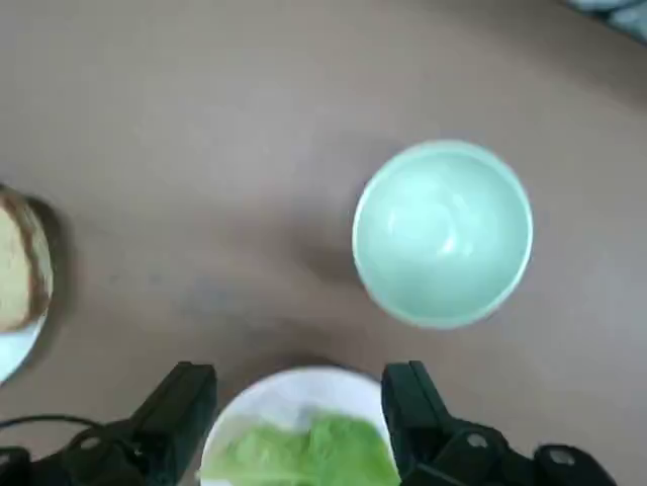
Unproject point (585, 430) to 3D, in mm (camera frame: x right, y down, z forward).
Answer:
(226, 160, 337)

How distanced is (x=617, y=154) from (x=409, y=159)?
18.0cm

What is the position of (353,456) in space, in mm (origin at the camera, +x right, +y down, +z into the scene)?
(22, 174, 324)

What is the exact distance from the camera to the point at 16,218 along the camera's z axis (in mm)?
266

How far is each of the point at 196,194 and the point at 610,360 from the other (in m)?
0.370

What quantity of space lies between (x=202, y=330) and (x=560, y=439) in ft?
1.053

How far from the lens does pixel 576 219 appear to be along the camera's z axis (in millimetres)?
315

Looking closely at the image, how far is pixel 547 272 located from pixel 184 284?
0.967ft

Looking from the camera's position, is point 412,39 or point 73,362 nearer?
point 412,39

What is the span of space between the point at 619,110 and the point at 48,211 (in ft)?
1.489

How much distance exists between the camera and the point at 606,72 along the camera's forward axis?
0.991 feet

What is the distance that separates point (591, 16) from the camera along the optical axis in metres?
0.296

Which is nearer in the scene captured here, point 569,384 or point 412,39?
point 412,39

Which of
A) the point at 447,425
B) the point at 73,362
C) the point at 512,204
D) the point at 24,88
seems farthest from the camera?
the point at 73,362

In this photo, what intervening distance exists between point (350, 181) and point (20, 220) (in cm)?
23.6

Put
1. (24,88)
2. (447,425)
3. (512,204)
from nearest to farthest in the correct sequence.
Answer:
(447,425) → (512,204) → (24,88)

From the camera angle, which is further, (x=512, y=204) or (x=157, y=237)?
(x=157, y=237)

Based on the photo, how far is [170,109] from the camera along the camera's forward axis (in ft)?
0.968

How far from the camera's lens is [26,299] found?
273 millimetres

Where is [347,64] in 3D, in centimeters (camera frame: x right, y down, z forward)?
(1.6, -13.9, 29.5)

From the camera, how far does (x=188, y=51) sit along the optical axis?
0.291m

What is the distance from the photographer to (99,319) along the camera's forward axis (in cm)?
31.2

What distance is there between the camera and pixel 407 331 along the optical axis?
32.1 centimetres
